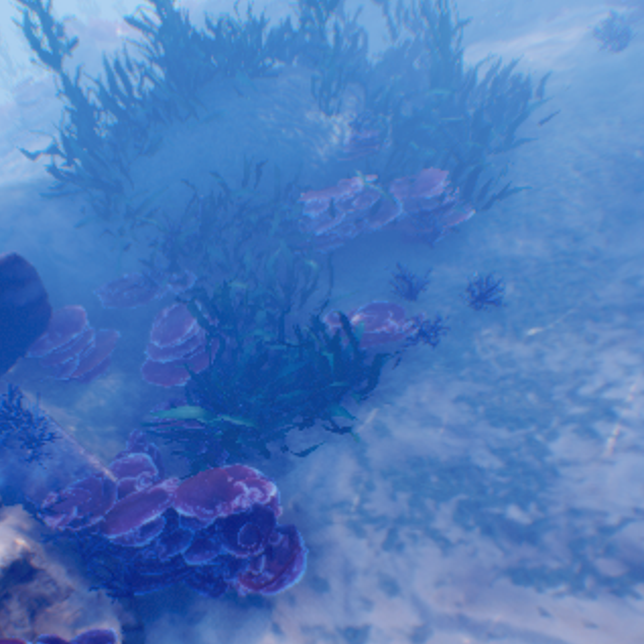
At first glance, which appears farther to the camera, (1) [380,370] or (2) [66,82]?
(2) [66,82]

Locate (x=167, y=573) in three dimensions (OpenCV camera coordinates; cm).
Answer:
(-162, 265, 637)

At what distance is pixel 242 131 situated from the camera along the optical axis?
11149 millimetres

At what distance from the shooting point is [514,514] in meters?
6.92

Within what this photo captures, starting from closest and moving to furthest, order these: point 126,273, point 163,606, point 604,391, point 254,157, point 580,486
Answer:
point 163,606
point 580,486
point 604,391
point 126,273
point 254,157

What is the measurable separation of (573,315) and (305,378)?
10.9 ft

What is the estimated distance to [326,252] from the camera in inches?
412

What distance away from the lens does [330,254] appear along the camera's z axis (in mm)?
9451

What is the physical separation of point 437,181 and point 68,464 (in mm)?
6499

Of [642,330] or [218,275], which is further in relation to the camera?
[218,275]

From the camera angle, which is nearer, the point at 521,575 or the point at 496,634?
the point at 496,634

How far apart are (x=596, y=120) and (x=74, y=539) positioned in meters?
9.83

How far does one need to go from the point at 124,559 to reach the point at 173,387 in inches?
117

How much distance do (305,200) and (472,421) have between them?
14.0 ft

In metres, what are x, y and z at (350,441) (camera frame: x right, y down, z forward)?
(0.31, 1.47, 7.79)

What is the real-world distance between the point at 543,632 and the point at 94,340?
6999mm

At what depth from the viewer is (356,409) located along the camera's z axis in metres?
8.15

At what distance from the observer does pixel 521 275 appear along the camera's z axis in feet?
30.6

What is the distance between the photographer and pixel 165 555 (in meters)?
6.23

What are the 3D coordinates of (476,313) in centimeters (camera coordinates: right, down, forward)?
(194, -3, 899)

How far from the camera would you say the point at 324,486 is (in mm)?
7384

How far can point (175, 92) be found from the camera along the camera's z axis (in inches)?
426

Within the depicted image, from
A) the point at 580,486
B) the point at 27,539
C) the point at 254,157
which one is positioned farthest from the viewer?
the point at 254,157
